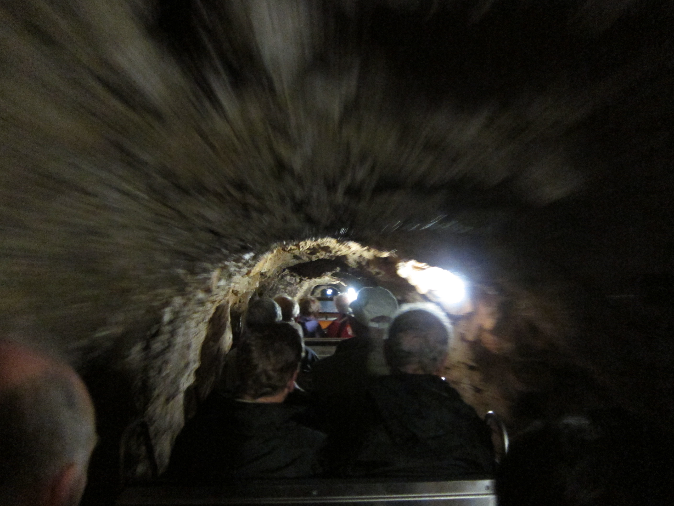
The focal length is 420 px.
Is the person's dark jacket @ (244, 444) farther from the camera than the surface at (78, 35), or is it the other way around? Reply in plain English.
=> Looking at the person's dark jacket @ (244, 444) and the surface at (78, 35), the one further back is the person's dark jacket @ (244, 444).
which one is more distant the surface at (162, 100) or the surface at (600, 23)
Reply in plain English.
=> Checking the surface at (162, 100) against the surface at (600, 23), the farther from the camera turns out to be the surface at (162, 100).
How far away does the surface at (206, 74) sit from the point where this was shot? Reply in plain English.
=> The surface at (206, 74) has a depth from the camera of 114.3 cm.
What's the straight distance from the surface at (600, 23) over to the person's dark jacket @ (244, 444)? Reply in plain English.
=> The direct distance between the surface at (600, 23) and the person's dark jacket @ (244, 444) works out to 145.4 cm.
